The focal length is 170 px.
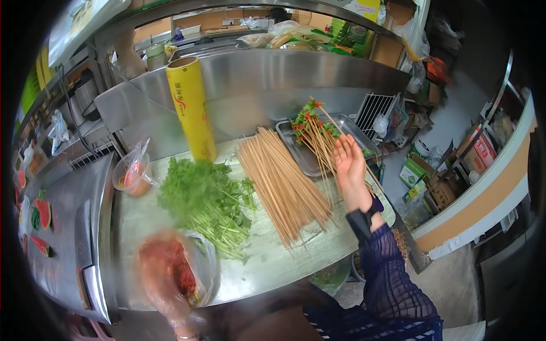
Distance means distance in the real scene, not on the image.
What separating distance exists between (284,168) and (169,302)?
504 mm

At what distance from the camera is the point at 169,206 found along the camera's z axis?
448 mm

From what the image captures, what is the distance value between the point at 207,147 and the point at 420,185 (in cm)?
184.5

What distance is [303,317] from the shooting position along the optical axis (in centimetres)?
21.3

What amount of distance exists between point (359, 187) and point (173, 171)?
530mm

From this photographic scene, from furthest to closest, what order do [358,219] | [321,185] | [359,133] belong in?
[359,133] → [321,185] → [358,219]

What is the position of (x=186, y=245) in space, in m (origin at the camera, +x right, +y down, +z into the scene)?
(-0.209, 0.169, 0.341)

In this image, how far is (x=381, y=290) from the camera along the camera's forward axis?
0.667ft

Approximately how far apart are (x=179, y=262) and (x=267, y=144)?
48.1cm

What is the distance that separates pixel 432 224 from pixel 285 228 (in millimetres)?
1131

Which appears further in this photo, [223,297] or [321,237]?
[321,237]

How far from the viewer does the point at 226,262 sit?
15.66 inches

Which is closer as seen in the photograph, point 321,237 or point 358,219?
point 358,219

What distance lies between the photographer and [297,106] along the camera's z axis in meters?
0.68

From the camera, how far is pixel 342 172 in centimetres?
41.2

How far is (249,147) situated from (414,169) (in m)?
1.85

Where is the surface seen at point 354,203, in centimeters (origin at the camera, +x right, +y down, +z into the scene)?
(17.2, 6.8, 35.4)

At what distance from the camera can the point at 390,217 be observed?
51.4 cm

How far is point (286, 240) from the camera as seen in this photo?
1.490ft

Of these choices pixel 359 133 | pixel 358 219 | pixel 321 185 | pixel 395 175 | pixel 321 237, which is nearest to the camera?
pixel 358 219

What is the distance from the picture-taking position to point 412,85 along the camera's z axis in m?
0.95

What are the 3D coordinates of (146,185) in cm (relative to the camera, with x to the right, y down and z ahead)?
(-44.2, 4.5, 47.0)

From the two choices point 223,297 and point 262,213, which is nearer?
point 223,297
